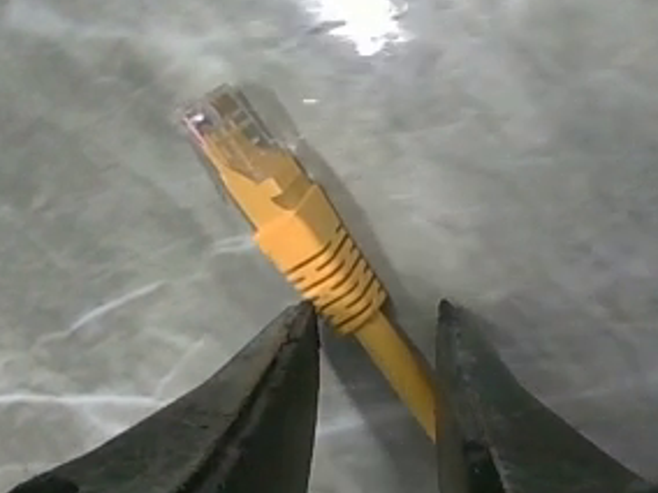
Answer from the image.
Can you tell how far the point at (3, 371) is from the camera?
18.1 centimeters.
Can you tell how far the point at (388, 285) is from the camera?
15.1 centimeters.
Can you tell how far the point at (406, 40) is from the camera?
13.8 centimeters.
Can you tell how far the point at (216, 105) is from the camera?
14.6 centimeters.
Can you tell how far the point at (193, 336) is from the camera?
16.6 centimeters.
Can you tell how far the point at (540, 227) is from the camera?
14.0 centimeters.
